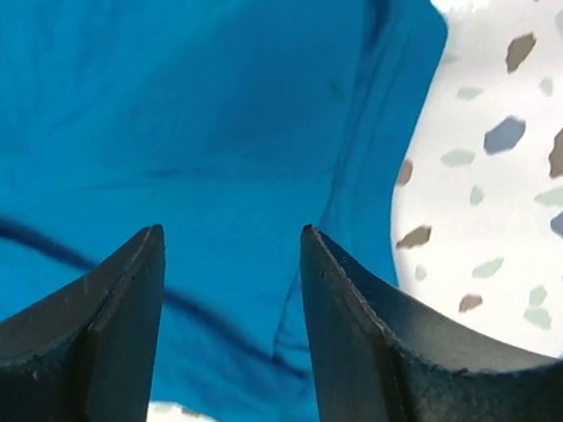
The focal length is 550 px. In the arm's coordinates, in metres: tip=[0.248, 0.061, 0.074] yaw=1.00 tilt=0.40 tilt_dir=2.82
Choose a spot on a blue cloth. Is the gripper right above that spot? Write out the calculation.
Blue cloth: pixel (229, 99)
Spot straight below the gripper: (249, 144)
Offset right in the image: about -0.007 m
Offset up in the image: about 0.019 m
Image right, in the arm's axes = (cos(yaw), sin(yaw)) = (cos(1.00), sin(1.00)) = (0.540, 0.841)
Image up, in the arm's axes = (-sin(yaw), cos(yaw)) = (-0.841, 0.540)
Move = offset right * image right + offset up * image up = -0.007 * (0.540, 0.841) + 0.019 * (-0.841, 0.540) = (-0.020, 0.004) m
New position = tip + move = (0.248, 0.061) + (-0.020, 0.004) = (0.228, 0.065) m
Length of the move = sqrt((-0.020)^2 + 0.004^2) = 0.02040 m
Lined up (within 0.02 m)? 0.02040 >= 0.02, so no
